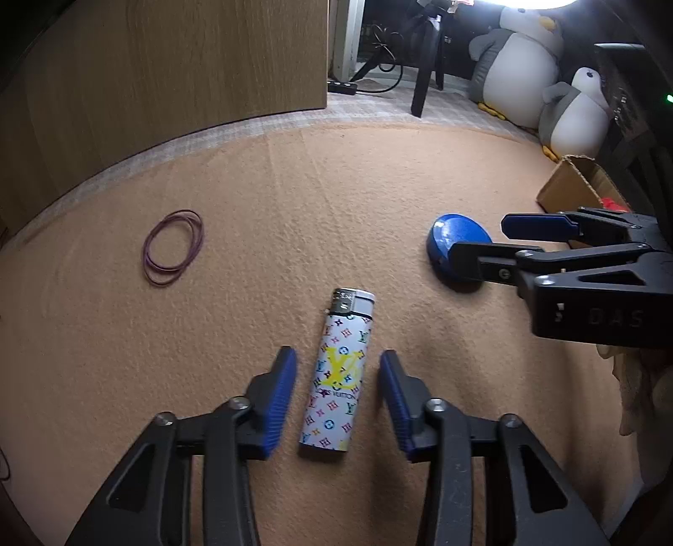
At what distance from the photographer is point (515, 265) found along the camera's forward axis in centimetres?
9.9

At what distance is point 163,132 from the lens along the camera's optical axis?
221 millimetres

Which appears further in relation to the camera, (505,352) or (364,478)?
(505,352)

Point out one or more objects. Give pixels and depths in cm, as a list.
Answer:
- tan fuzzy carpet (337, 201): 19.0 cm

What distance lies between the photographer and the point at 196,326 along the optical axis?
138 millimetres

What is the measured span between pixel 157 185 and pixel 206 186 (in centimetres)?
6.0

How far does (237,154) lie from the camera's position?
0.701ft

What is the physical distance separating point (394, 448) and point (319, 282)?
0.106 m

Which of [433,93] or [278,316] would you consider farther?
[433,93]

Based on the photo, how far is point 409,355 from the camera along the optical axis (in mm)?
141

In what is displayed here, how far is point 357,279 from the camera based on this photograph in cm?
16.1

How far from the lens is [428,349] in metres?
0.144

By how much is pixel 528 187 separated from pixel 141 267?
40.3 cm

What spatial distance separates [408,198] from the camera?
199 millimetres

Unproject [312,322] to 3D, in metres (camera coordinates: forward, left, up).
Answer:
(0.146, 0.014, -0.021)

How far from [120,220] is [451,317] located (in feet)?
0.931

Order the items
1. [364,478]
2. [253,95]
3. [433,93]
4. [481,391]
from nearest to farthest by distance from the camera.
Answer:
[364,478], [481,391], [253,95], [433,93]

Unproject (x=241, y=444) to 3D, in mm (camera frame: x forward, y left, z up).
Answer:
(64, 29, -48)
